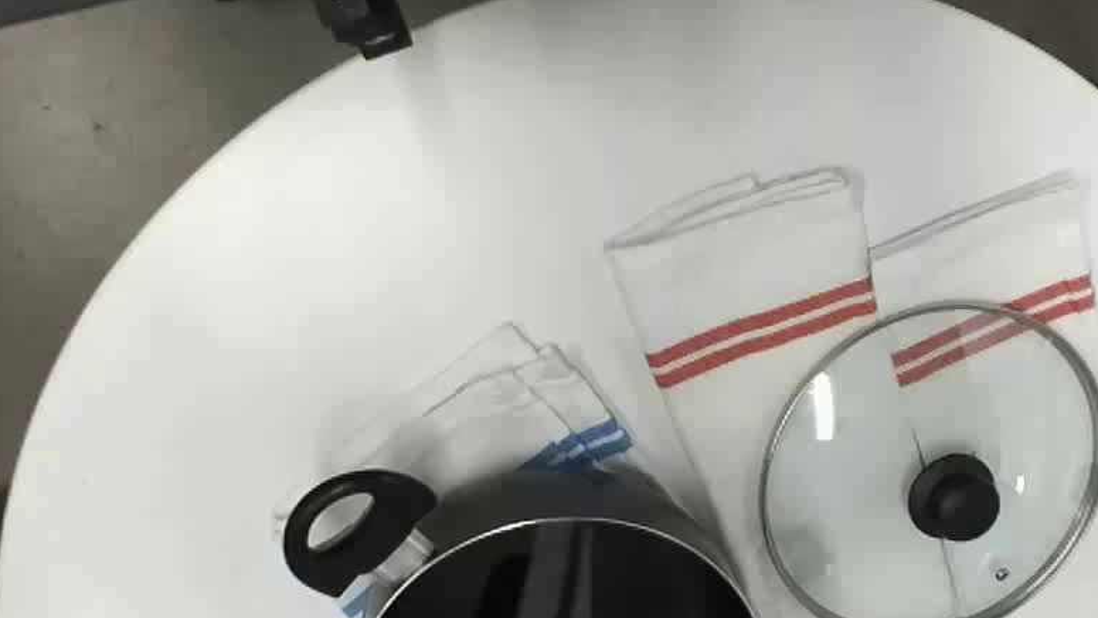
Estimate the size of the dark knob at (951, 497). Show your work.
Real span ≈ 5.7 cm
Edge pixels: (908, 497), (998, 497)
Apparent span = 998 - 908 = 90 px
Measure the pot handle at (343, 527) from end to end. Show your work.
Real span ≈ 7.7 cm
Edge pixels: (295, 576), (397, 474)
Apparent span = sqrt((397 - 295)^2 + (576 - 474)^2) = 144 px
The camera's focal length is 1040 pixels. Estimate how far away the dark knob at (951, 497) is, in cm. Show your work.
Distance = focal length * real span / apparent span = 1040 * 5.7 / 90 = 65.9 cm
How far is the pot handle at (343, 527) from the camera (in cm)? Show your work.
Distance = focal length * real span / apparent span = 1040 * 7.7 / 144 = 55.6 cm
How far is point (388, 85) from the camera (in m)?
0.574
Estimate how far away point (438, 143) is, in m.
0.589
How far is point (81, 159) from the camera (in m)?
1.214
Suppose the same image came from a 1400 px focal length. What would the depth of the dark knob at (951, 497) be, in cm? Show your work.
Distance = focal length * real span / apparent span = 1400 * 5.7 / 90 = 88.7 cm
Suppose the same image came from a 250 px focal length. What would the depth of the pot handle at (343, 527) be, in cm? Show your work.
Distance = focal length * real span / apparent span = 250 * 7.7 / 144 = 13.4 cm
